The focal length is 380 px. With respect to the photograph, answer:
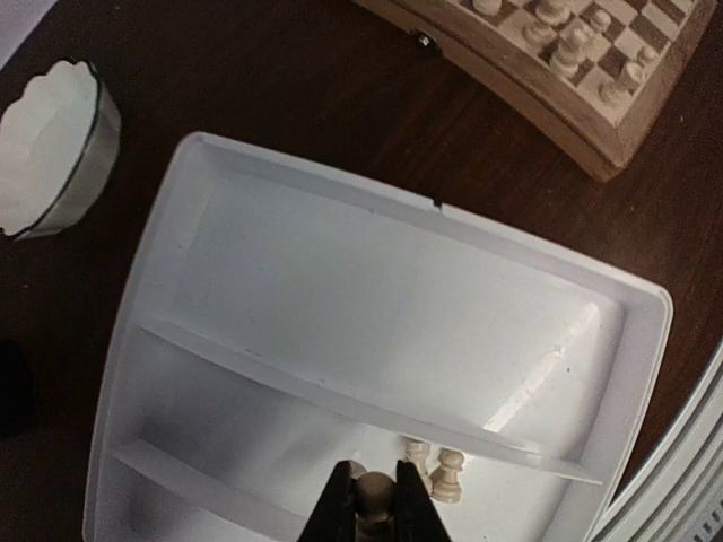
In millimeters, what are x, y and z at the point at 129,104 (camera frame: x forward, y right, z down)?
(225, -182, -134)

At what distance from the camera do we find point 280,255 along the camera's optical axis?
203 millimetres

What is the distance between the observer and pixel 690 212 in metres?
0.20

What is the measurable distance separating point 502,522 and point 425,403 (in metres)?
0.09

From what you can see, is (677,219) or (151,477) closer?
(151,477)

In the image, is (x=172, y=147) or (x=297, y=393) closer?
(x=297, y=393)

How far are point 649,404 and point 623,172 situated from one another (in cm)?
15.0

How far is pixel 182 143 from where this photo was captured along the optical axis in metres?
0.17

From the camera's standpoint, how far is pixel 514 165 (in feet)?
0.68

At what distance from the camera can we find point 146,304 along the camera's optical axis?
18.0 cm

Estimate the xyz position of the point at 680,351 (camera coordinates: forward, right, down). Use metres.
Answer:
(0.189, 0.202, 0.045)

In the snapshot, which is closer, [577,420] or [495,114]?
[577,420]

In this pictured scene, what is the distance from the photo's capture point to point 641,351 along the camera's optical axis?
0.17m

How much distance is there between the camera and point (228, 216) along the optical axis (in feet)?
0.68

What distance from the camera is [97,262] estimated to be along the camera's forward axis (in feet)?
0.70

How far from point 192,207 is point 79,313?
12.4cm

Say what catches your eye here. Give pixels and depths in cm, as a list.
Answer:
- bowl (51, 148): 21.7 cm
- cream pawn (373, 491): 8.1 cm
- white divided tray (340, 294): 20.0 cm

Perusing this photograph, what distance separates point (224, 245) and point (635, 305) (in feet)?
0.78
